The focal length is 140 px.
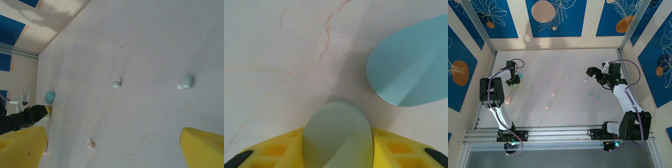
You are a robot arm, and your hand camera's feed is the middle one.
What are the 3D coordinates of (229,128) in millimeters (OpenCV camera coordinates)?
(-86, 36, 110)

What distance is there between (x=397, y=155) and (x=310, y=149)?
4.6cm

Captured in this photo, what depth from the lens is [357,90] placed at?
95mm

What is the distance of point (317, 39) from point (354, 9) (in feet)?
0.102

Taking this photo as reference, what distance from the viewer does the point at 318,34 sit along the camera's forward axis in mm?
94

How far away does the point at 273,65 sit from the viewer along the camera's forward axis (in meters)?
0.100

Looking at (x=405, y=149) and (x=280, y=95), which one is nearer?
(x=405, y=149)

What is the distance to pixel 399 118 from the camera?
0.311ft

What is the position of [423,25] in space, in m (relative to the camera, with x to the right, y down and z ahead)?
(0.041, -0.027, 0.064)

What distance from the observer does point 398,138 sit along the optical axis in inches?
2.94

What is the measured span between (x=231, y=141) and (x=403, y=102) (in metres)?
0.133

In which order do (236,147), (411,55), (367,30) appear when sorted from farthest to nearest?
(236,147) > (367,30) > (411,55)

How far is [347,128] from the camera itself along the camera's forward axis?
0.250 feet

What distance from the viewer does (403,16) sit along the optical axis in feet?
0.285

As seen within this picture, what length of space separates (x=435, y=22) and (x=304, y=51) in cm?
7.6

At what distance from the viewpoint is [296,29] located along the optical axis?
9.5 centimetres

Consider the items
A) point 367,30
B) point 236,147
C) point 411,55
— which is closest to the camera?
point 411,55

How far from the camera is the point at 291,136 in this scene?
80mm

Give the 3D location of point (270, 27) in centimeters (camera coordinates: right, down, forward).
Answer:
(-4.7, -4.0, 9.7)

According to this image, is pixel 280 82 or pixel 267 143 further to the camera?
pixel 280 82

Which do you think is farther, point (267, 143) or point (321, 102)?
point (321, 102)

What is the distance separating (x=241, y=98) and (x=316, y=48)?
0.233ft
